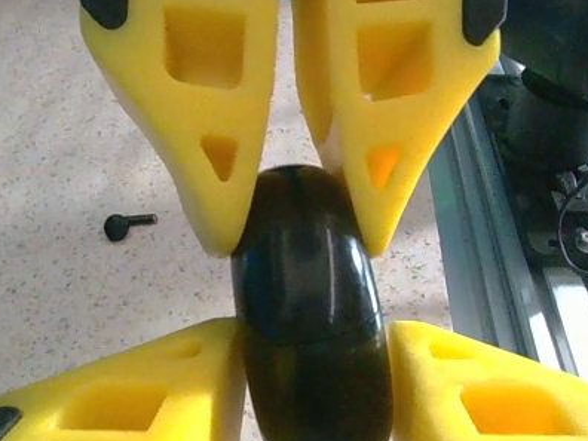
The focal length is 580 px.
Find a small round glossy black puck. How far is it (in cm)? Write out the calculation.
Location: (309, 363)
Edge pixels: (244, 334), (380, 312)
Span in the image = √((380 - 244)² + (334 - 312)²) = 138 px
Real span ≈ 1.8 cm
Depth = focal length × real span / span in the image = 580 × 1.8 / 138 = 7.6 cm
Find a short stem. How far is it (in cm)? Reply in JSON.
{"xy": [141, 219], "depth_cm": 37.0}
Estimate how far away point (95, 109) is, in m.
0.470
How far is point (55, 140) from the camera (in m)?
0.439
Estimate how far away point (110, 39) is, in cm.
7.3
